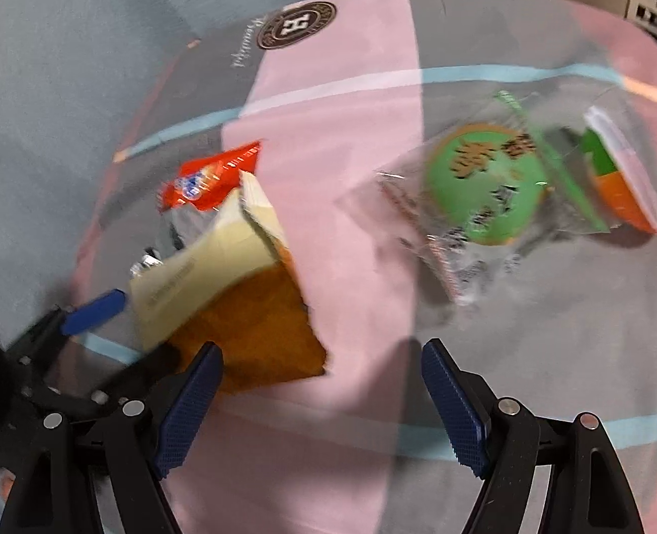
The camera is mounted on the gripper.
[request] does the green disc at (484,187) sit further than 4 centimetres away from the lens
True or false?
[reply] true
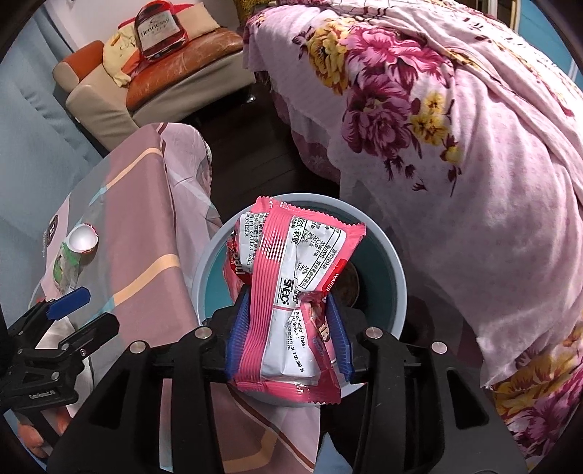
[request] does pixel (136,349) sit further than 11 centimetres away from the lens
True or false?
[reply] false
